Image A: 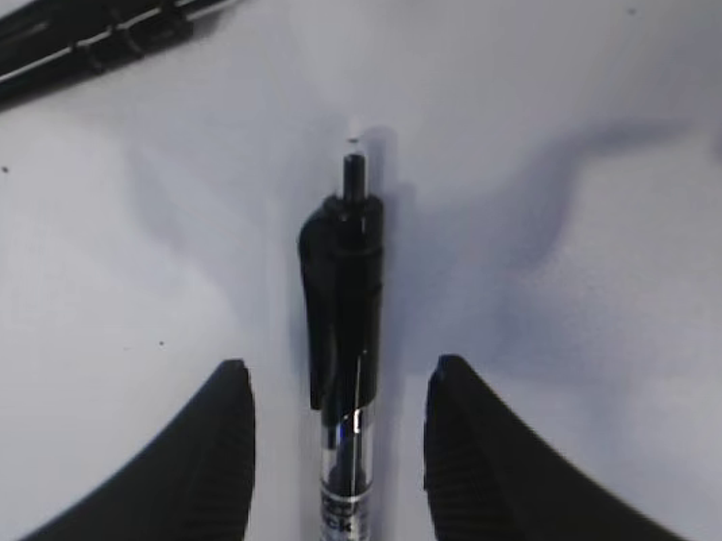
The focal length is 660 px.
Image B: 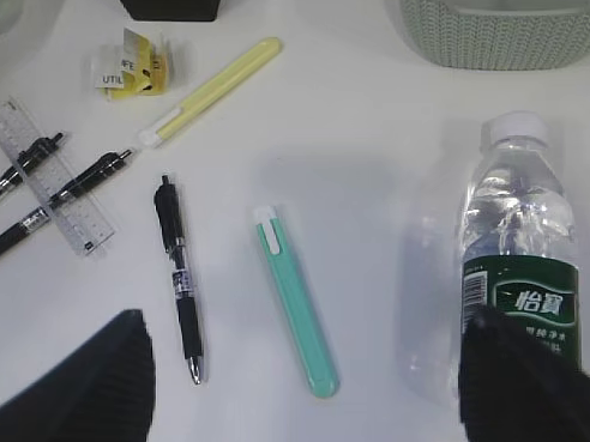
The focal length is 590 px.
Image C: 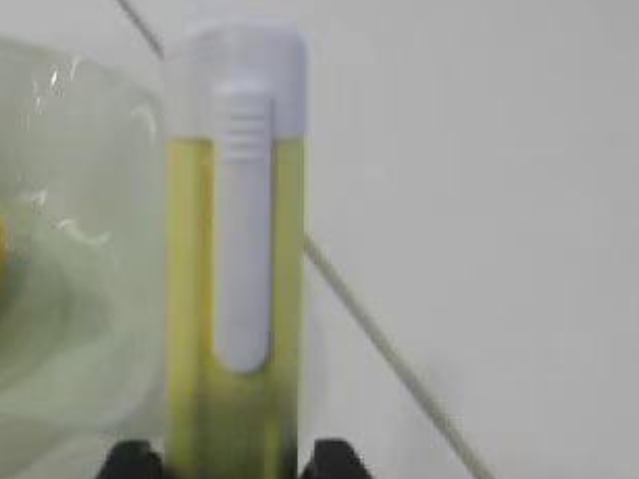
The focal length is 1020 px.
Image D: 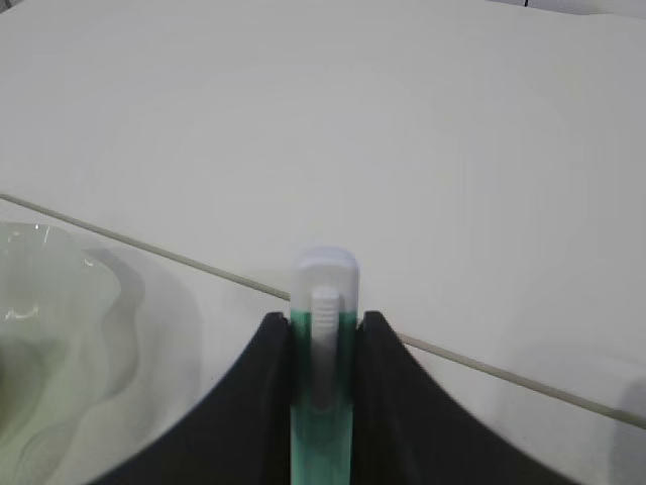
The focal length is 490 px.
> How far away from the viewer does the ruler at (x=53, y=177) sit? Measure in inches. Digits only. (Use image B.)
17.6
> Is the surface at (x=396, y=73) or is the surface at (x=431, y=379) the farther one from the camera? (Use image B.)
surface at (x=396, y=73)
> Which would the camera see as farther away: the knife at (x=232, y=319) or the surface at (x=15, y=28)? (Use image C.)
surface at (x=15, y=28)
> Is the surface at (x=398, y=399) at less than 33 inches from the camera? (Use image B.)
Yes.
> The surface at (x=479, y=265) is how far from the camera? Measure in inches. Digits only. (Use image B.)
12.4
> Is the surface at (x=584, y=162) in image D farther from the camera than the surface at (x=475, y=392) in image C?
Yes.
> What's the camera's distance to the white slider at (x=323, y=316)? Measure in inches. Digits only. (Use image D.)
4.4
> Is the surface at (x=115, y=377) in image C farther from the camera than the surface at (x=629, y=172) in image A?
Yes.
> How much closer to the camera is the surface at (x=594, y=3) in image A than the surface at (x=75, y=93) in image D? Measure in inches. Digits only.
18.6
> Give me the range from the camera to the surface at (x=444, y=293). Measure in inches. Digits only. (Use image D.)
15.2
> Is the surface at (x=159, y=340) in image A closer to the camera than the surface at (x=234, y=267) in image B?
Yes.
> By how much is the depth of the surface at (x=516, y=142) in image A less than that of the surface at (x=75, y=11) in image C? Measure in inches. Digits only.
17.5
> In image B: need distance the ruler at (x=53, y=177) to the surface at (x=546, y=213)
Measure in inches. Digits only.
13.5
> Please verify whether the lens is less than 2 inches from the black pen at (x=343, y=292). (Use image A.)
No.
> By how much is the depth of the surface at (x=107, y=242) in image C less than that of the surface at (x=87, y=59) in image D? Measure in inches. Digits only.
7.7
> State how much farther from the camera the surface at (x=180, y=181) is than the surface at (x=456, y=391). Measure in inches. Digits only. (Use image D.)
5.7
